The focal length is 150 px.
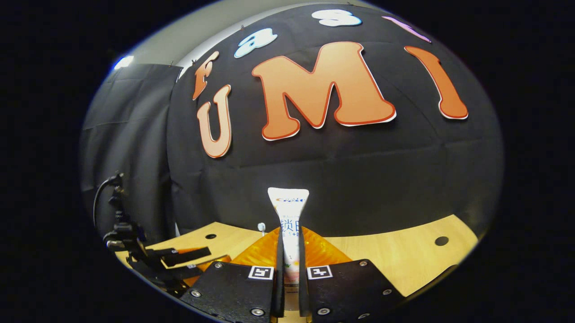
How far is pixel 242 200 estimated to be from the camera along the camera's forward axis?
52.9cm

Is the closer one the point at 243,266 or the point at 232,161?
the point at 243,266

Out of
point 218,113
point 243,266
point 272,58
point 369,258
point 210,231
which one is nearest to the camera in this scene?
point 243,266

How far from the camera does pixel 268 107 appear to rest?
15.32 inches

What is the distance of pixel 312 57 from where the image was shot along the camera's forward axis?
0.960 ft

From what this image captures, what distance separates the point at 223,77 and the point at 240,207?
646 millimetres

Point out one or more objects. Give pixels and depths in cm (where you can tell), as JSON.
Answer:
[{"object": "white toothpaste tube", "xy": [289, 211], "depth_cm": 14.8}, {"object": "desktop", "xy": [395, 255]}]

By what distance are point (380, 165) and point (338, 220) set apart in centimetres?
21.8

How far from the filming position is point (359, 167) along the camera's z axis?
1.057 ft

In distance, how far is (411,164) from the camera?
0.844 feet

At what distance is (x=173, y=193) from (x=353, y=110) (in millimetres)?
981

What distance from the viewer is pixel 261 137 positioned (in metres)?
0.424

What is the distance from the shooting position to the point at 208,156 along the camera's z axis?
58.0cm

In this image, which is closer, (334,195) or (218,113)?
(334,195)

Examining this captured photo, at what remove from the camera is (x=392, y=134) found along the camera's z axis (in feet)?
0.864

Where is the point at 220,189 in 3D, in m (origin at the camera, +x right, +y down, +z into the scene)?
(-0.302, 0.123, 0.583)

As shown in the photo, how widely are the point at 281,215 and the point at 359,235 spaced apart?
38.8 centimetres

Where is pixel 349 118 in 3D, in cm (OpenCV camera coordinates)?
(14.2, -12.4, 29.9)
